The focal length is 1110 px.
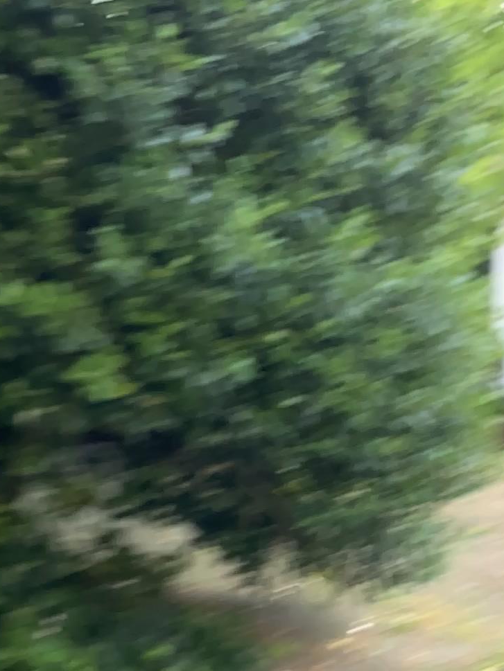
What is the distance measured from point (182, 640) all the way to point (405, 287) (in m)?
1.75

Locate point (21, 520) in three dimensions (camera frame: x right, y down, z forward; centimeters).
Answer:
(-93, 74, 453)

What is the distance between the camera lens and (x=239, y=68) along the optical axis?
3.76 m

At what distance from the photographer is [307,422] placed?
4.01 m

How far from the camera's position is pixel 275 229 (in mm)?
3857

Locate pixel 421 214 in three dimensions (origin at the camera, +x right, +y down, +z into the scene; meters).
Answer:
(0.65, -0.47, 4.27)

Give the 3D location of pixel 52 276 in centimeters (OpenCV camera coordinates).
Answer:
(-62, -18, 348)

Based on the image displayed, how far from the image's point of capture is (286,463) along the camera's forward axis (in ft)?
13.1

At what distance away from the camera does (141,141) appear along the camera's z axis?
3.38 m

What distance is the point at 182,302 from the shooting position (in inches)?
143

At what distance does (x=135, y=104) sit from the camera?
329 centimetres

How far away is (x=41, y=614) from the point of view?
14.7 ft

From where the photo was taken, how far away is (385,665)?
181 inches
